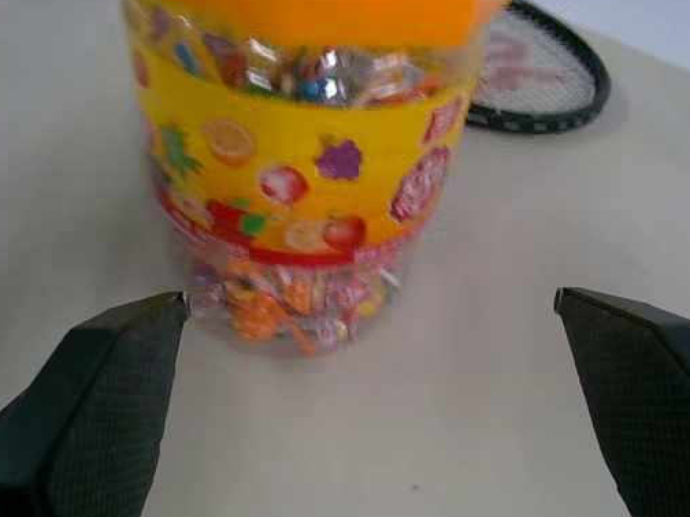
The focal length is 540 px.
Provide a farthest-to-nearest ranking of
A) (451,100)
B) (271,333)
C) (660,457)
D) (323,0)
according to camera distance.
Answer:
(271,333), (451,100), (323,0), (660,457)

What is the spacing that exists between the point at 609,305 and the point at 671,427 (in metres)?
0.023

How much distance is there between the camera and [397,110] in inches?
7.08

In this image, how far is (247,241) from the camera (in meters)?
0.221

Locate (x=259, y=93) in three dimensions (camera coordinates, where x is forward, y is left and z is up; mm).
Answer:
(171, 27, 52)

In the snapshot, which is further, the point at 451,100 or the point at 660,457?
the point at 451,100

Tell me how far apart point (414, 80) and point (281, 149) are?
5.0 centimetres

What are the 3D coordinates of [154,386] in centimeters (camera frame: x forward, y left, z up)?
(8.6, 3.0, -2.0)

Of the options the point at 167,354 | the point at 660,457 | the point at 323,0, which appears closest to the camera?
the point at 660,457

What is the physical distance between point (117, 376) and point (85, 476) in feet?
0.044

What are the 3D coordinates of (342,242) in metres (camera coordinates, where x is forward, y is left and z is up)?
(0.222, 0.001, 0.007)

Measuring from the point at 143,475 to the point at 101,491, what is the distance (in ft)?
0.042

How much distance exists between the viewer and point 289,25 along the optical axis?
15.0 cm

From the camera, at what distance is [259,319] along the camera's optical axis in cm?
27.0

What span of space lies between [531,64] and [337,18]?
1.389 feet

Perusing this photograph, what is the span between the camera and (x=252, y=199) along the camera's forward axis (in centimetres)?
20.2

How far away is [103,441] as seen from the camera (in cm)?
6.7

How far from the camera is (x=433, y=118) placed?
0.192 m

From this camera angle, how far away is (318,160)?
0.614 ft

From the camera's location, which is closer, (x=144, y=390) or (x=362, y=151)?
(x=144, y=390)

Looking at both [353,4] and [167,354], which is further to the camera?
[353,4]

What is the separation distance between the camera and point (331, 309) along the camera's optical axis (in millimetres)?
264

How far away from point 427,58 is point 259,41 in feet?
0.174
